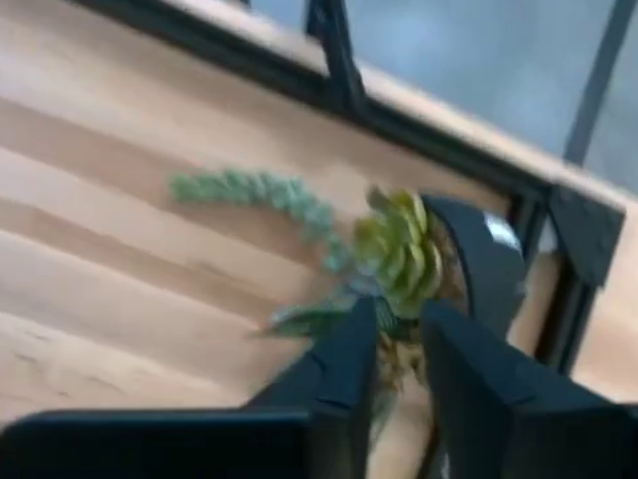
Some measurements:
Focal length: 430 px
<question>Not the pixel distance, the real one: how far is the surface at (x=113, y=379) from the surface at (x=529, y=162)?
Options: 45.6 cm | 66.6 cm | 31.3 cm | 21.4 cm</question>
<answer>31.3 cm</answer>
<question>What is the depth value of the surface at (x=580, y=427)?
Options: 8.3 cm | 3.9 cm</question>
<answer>3.9 cm</answer>
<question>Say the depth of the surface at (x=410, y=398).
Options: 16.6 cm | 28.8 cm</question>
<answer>28.8 cm</answer>
